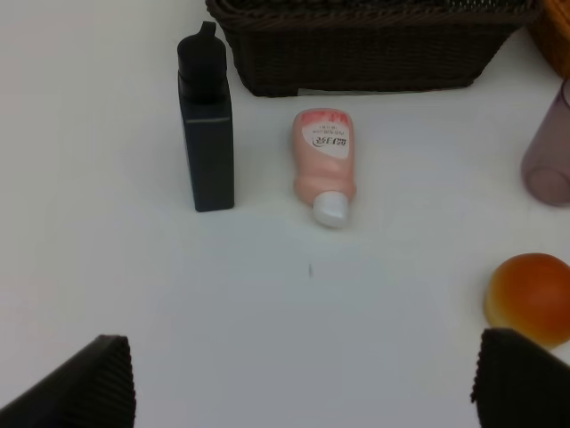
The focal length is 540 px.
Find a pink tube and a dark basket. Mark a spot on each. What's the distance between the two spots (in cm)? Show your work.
Pink tube: at (322, 160), depth ~ 44.7 cm
Dark basket: at (357, 53), depth ~ 49.1 cm
Offset in the image plane ~ 10.7 cm
Depth offset = 49.1 - 44.7 = 4.4 cm
Straight-line distance = sqrt(offset in the image plane**2 + depth offset**2) = sqrt(10.7**2 + 4.4**2) = 11.6 cm
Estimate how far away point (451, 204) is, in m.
0.47
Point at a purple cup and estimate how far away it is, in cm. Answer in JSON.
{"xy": [547, 151], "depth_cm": 45.2}
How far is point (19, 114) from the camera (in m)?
0.49
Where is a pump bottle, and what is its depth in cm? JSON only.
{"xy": [207, 133], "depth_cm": 37.5}
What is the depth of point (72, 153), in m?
0.47
